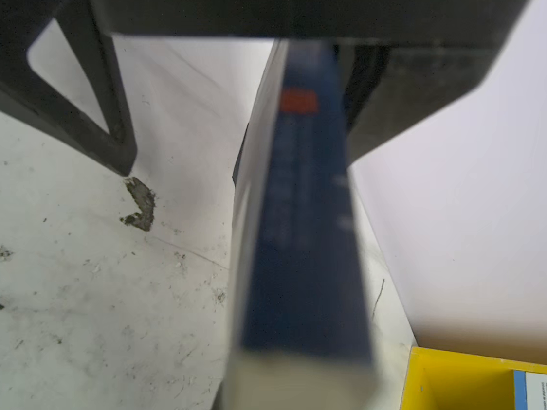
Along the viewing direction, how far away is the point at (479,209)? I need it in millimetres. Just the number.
436
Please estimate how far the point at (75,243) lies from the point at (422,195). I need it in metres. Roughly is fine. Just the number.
0.43
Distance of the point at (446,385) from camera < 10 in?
No.
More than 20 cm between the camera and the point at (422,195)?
Yes.
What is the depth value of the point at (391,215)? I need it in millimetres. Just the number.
502
